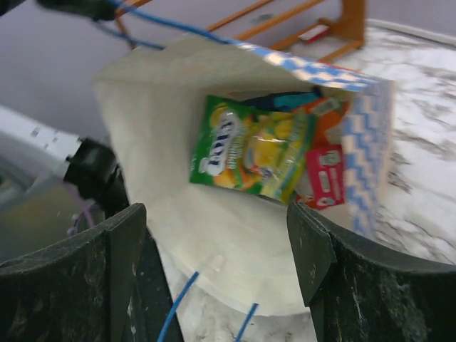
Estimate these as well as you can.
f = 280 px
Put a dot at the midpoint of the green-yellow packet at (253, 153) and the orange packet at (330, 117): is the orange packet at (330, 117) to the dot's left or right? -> right
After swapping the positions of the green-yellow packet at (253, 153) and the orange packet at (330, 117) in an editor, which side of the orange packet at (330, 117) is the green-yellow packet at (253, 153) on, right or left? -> right
